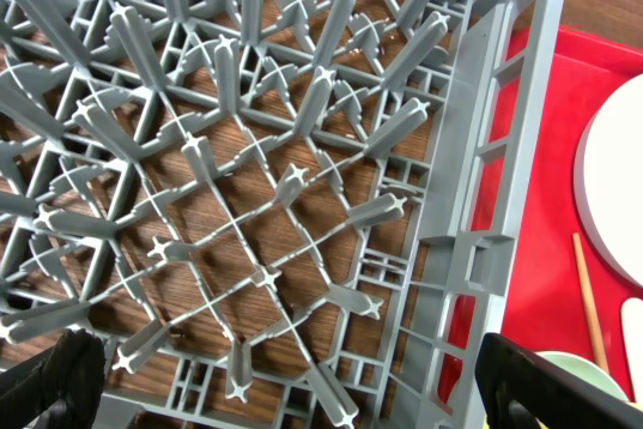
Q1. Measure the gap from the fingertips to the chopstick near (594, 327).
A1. roughly 0.307m

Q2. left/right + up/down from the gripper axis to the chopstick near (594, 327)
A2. right: 0.231m, down: 0.131m

